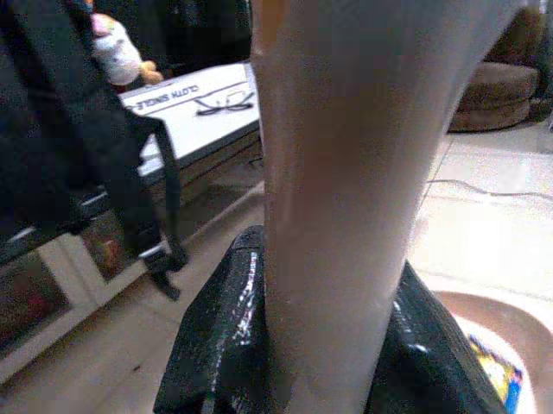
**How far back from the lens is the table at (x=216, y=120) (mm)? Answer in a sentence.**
In camera coordinates, the table at (x=216, y=120) has a depth of 679 mm.

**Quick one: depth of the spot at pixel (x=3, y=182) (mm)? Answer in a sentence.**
Seen from the camera, the spot at pixel (x=3, y=182) lies at a depth of 313 mm.

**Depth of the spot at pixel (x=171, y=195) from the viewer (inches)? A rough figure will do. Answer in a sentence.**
The estimated depth of the spot at pixel (x=171, y=195) from the camera is 20 in.

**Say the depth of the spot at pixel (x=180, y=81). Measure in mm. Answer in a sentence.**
In camera coordinates, the spot at pixel (x=180, y=81) has a depth of 948 mm.

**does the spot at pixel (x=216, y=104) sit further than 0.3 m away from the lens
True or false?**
True

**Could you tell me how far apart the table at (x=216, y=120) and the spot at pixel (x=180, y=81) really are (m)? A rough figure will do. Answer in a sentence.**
As the crow flies, the table at (x=216, y=120) to the spot at pixel (x=180, y=81) is 0.35 m.

